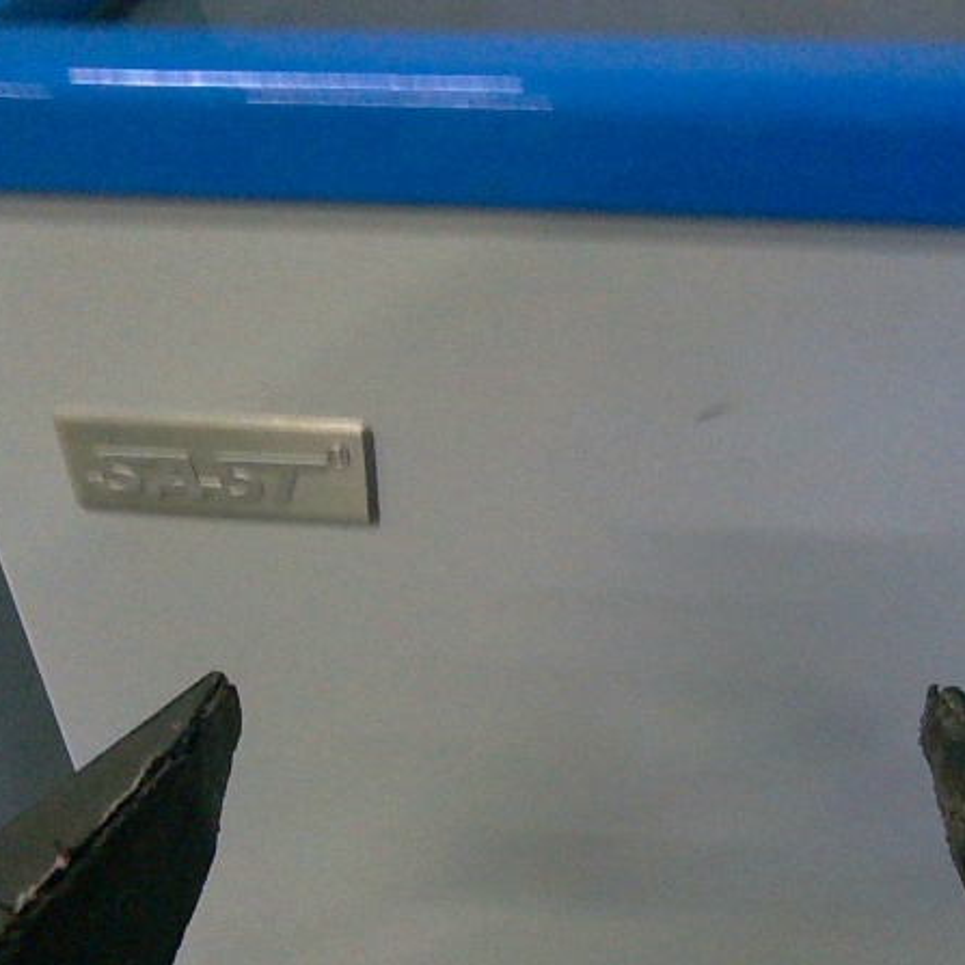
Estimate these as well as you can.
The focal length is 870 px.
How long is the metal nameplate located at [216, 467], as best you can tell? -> approx. 0.082 m
